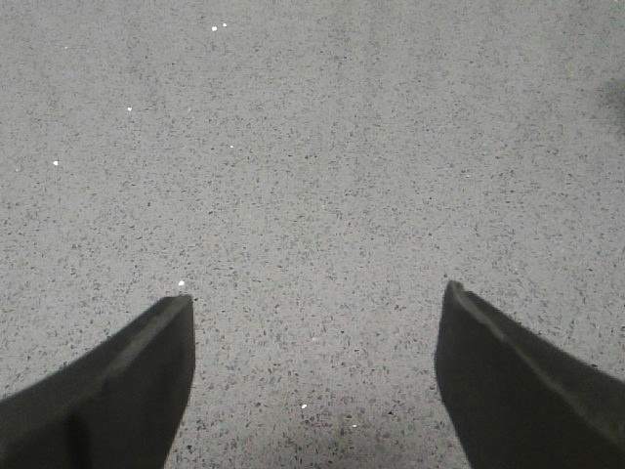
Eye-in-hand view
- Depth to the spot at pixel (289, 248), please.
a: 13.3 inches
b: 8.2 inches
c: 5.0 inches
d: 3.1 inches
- a
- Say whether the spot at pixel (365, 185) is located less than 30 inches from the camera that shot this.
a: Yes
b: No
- a
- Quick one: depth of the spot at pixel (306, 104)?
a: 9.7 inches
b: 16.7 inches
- b
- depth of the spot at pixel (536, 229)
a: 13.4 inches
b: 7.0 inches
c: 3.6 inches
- a
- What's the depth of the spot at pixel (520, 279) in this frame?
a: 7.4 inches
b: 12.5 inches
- b
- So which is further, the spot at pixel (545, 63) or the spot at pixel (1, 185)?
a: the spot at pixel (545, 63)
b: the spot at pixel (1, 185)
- a
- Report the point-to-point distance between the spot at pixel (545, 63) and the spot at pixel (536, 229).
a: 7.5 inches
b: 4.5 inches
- a
